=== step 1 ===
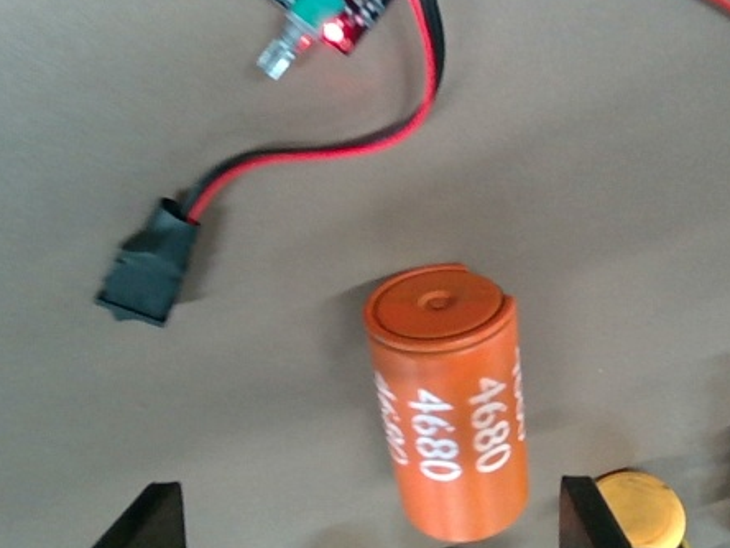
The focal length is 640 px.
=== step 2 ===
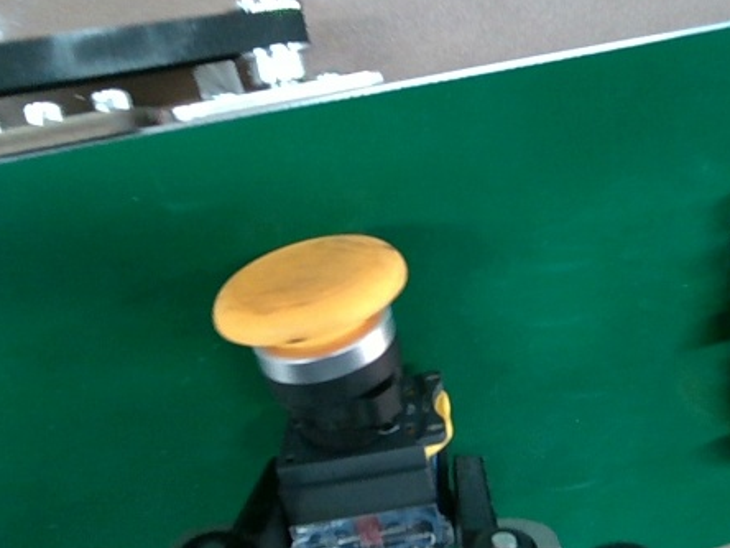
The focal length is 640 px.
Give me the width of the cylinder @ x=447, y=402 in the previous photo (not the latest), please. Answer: Close to 4.3 centimetres.
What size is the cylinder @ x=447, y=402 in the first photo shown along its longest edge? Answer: It measures roughly 9.0 centimetres.
